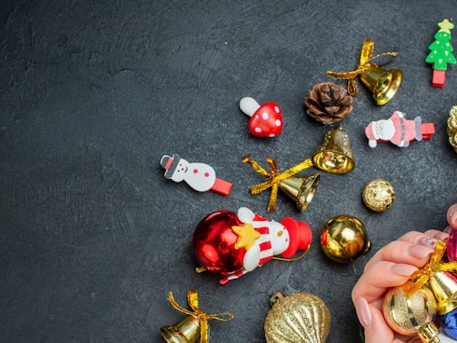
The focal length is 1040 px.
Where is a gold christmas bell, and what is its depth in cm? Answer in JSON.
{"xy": [372, 75], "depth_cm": 74.2}
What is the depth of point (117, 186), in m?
0.73
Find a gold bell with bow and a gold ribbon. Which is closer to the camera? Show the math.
Gold bell with bow: at (442, 281), depth ≈ 65.0 cm
Gold ribbon: at (273, 177), depth ≈ 72.2 cm
Depths: 65.0 < 72.2
Answer: gold bell with bow
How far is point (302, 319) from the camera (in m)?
0.69
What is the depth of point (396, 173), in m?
0.75
